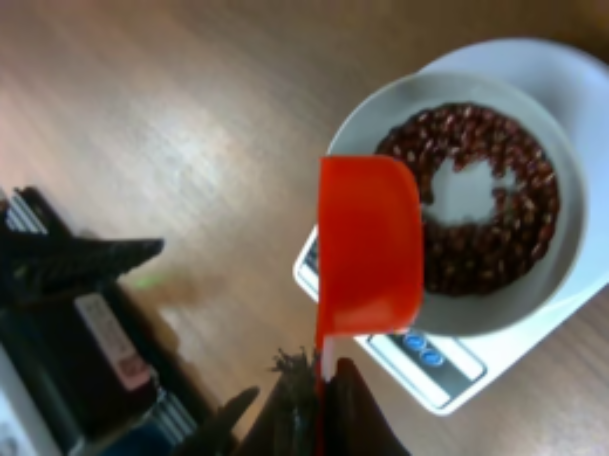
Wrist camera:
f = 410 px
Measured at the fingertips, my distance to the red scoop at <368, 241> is 3.6 cm.
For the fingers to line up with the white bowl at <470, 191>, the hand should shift 7.3 cm to the right.
